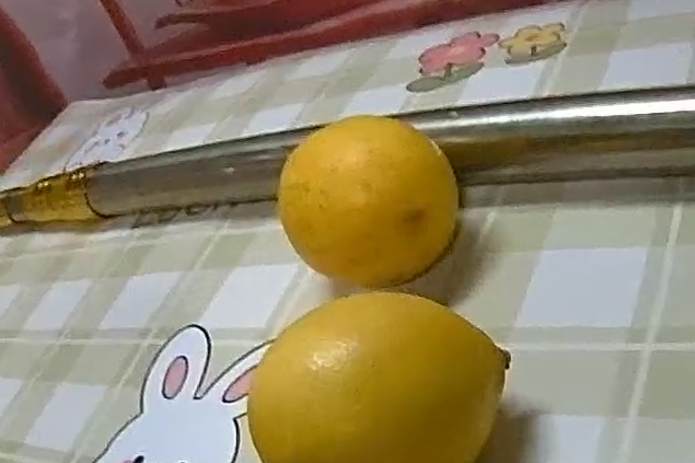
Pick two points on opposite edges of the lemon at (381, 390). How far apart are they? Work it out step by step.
Actual size: about 6.0 cm
Edge pixels: (252, 441), (496, 347)
Apparent size = sqrt((496 - 252)^2 + (441 - 347)^2) = 261 px
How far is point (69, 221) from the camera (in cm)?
42.5
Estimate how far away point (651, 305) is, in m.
0.219
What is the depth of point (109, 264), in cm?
36.6
